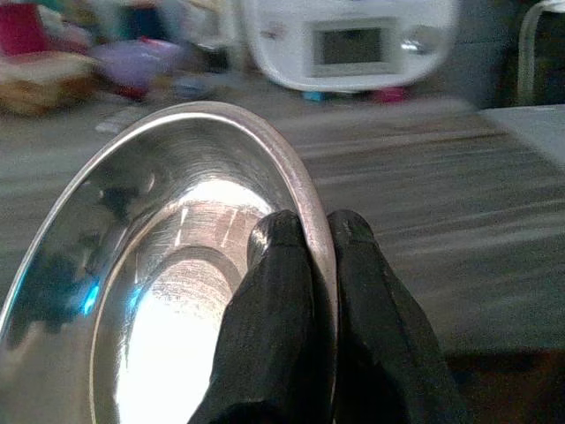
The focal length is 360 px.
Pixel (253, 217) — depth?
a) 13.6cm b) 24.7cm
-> a
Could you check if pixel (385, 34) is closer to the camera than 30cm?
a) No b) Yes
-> a
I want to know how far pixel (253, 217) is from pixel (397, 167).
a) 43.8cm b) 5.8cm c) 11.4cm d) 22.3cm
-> d
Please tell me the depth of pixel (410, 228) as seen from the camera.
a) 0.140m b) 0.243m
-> b
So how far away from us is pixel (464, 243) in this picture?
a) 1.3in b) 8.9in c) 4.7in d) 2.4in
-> b
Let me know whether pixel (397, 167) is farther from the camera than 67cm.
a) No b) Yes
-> a
